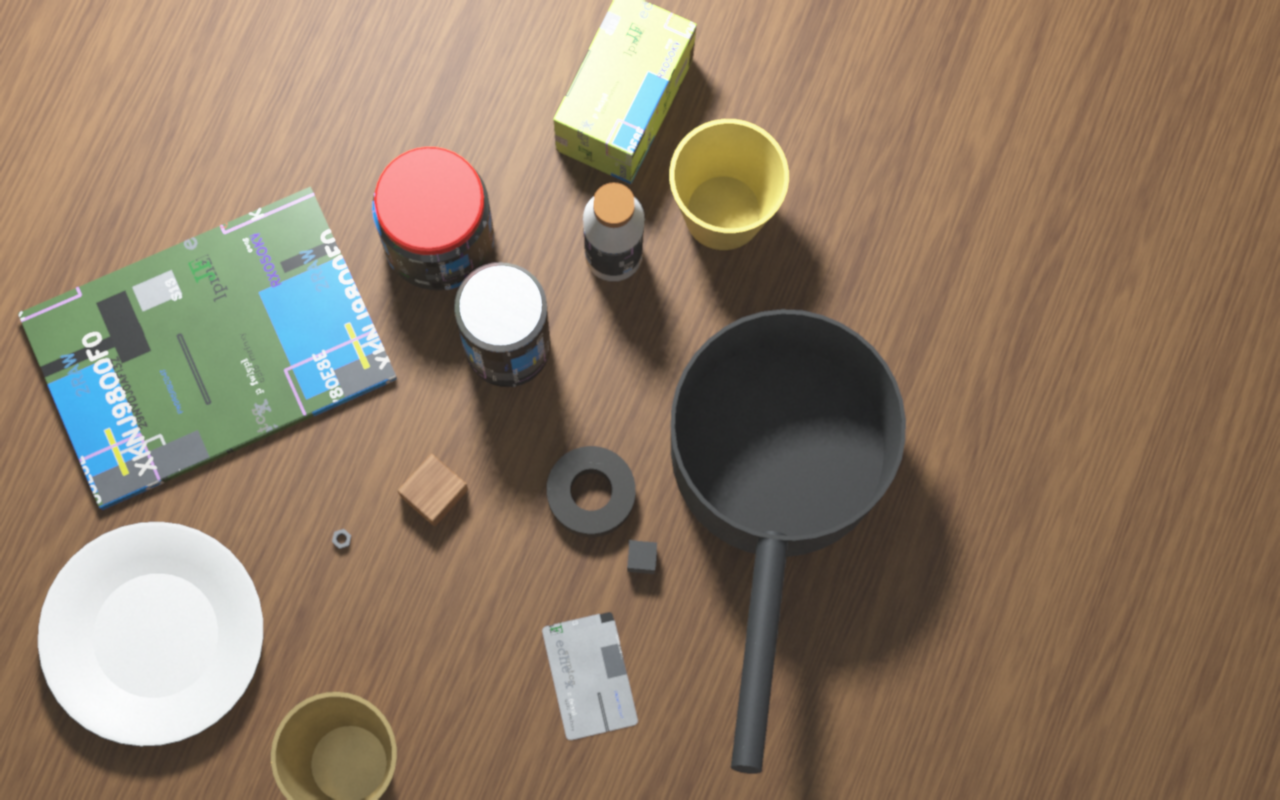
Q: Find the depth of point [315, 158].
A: approximately 1.80 metres
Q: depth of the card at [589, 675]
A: approximately 1.71 metres
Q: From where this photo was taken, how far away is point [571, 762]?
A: approximately 1.70 metres
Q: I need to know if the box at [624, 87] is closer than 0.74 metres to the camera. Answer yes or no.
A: no
